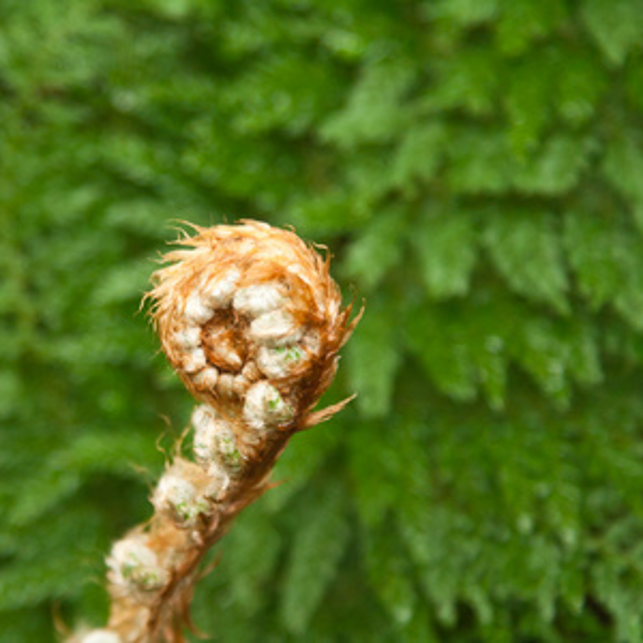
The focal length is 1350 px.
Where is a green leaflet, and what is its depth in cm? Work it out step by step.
Position in the image: (528, 251)
Edge pixels: (498, 213), (566, 309)
Size in pixels = sqrt((566 - 498)^2 + (309 - 213)^2) = 118 px
Physical size: about 2.2 cm
Distance from the camera = focal length * physical size / size in pixels = 1350 * 2.2 / 118 = 25.2 cm
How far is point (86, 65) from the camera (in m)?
0.287
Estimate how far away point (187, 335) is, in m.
0.168
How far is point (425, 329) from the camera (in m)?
0.258
